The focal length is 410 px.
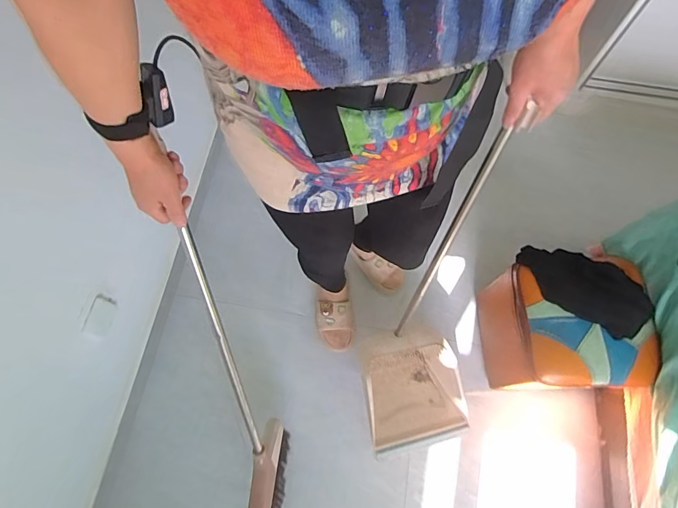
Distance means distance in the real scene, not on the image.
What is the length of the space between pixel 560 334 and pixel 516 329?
0.352ft

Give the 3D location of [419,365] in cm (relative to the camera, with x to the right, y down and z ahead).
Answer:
(22.2, 30.9, 112.9)

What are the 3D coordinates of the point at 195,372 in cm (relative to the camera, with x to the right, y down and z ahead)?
(-44.9, 37.1, 127.0)

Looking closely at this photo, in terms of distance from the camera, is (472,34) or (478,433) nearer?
(472,34)

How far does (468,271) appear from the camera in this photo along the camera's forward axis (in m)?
1.34

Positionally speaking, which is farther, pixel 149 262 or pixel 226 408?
pixel 226 408

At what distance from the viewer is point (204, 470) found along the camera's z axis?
1.18 meters

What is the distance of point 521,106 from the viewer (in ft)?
1.77

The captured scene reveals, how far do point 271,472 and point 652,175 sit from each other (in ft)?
6.06

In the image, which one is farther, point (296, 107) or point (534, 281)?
point (534, 281)

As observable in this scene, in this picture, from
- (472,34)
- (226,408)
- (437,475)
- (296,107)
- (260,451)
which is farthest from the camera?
(226,408)

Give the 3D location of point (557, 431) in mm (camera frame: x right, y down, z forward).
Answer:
(659, 535, 1227)

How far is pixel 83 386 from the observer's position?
0.92 metres

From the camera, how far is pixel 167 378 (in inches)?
48.66

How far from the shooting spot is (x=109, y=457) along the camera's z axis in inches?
42.32

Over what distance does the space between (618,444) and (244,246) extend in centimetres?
116.8

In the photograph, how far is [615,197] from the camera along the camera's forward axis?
1.70m

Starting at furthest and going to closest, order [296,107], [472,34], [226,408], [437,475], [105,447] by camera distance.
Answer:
[226,408] → [437,475] → [105,447] → [296,107] → [472,34]

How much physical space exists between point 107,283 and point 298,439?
69.5 centimetres

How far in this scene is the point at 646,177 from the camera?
1706 millimetres

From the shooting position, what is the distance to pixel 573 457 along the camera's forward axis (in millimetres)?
1185

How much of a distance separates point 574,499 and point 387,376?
65.2 centimetres

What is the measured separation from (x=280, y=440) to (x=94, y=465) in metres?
0.46
